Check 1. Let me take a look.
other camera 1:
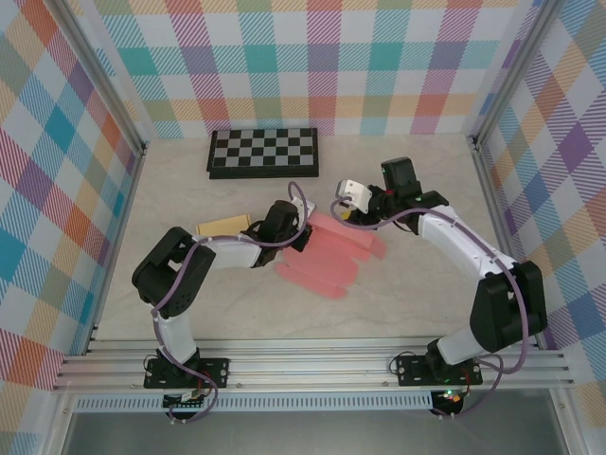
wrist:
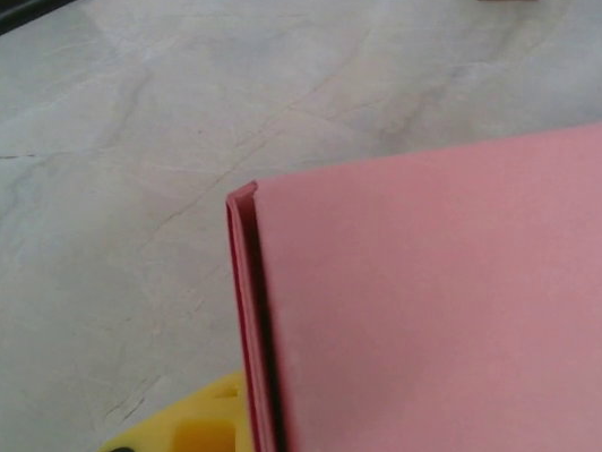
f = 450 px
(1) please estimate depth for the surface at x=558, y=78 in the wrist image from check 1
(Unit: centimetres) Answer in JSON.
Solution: {"estimate_cm": 19.7}
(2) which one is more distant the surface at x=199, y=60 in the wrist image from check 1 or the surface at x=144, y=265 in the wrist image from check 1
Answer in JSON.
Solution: {"estimate": "surface at x=199, y=60 in the wrist image from check 1"}
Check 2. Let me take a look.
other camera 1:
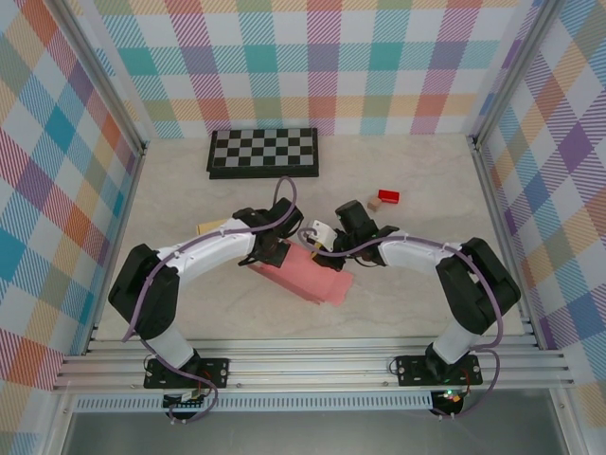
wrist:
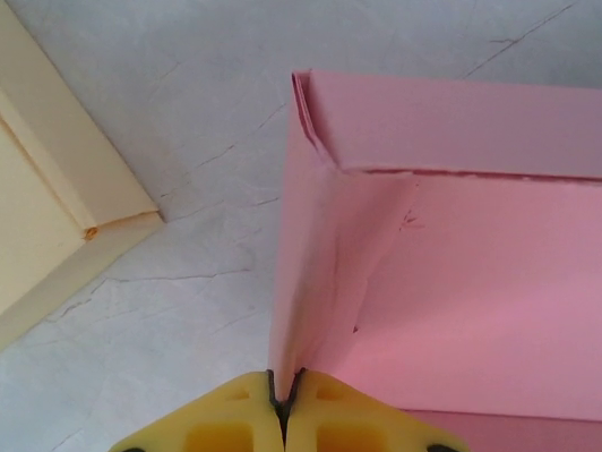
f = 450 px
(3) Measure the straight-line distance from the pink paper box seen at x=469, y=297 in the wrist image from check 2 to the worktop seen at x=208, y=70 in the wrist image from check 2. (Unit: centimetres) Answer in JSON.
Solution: {"estimate_cm": 11.4}
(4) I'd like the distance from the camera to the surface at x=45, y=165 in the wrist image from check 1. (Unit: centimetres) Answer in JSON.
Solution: {"estimate_cm": 17.2}
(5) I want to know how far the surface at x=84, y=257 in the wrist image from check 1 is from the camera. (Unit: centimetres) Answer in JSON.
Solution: {"estimate_cm": 15.5}
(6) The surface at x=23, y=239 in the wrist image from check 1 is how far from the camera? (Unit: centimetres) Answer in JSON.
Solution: {"estimate_cm": 15.8}
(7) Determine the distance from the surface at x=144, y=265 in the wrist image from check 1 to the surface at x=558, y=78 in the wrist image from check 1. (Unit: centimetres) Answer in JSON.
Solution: {"estimate_cm": 18.9}
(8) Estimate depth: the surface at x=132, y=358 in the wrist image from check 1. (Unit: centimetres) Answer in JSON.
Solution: {"estimate_cm": 14.1}
